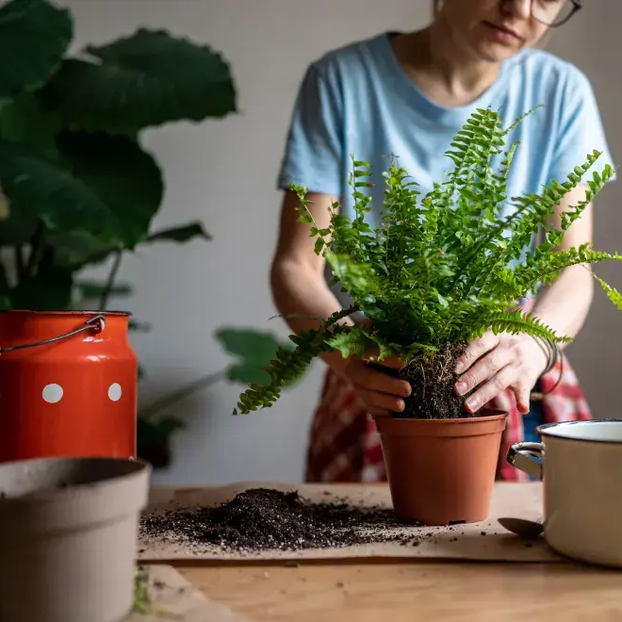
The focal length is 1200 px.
The range from the camera to the point at (58, 475) is 1.16 m.
The estimated distance from the soil pile at pixel (276, 524) to the terracotta flower pot at pixel (441, 466) is 0.20 m.
As the crow flies, the point at (58, 475) to the point at (90, 414) is 0.28 m.
From the lens, the terracotta flower pot at pixel (441, 466) is about 1.41 m away.
A straight line from the point at (577, 520) to the point at (597, 515) would be 0.03 m long.
